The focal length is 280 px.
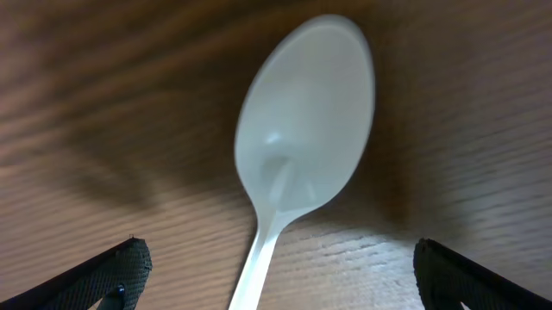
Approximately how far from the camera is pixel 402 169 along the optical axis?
96 mm

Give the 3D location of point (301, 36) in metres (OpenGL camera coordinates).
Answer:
(0.006, 0.034, -0.079)

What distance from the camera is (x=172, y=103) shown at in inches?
3.87

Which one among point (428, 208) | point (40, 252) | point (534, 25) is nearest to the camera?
point (534, 25)

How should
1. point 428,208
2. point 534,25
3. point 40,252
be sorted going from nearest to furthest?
1. point 534,25
2. point 428,208
3. point 40,252

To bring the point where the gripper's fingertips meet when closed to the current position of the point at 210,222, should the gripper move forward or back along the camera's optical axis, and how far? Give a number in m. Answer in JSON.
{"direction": "forward", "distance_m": 0.018}

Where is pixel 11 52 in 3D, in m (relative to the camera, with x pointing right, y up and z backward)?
(-0.096, 0.037, -0.100)

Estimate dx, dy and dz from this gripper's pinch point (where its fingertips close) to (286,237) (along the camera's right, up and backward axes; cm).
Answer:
(0.4, 0.1, -1.6)

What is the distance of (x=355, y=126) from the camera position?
0.086 m

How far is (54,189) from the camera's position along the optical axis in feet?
0.387

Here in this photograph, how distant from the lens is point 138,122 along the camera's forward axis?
102 millimetres

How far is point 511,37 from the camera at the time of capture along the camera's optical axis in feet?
0.260

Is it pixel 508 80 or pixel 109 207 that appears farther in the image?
pixel 109 207

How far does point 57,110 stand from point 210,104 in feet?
0.200

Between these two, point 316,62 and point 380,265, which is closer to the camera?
point 316,62

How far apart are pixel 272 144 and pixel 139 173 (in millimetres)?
57

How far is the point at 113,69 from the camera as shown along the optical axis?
9.7cm

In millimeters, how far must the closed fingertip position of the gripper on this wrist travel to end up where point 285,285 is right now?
33

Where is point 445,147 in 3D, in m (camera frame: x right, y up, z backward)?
(0.055, 0.003, -0.092)

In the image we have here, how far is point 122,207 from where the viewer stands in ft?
0.382

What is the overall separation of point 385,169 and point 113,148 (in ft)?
0.334

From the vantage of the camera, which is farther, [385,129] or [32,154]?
[32,154]

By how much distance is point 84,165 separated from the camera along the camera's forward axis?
11.2cm

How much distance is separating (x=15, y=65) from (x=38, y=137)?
0.027 metres

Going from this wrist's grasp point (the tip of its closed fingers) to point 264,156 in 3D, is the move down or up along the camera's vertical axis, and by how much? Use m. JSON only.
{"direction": "up", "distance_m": 0.033}

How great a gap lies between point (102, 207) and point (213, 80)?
0.246 ft

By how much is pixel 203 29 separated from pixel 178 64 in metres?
0.014
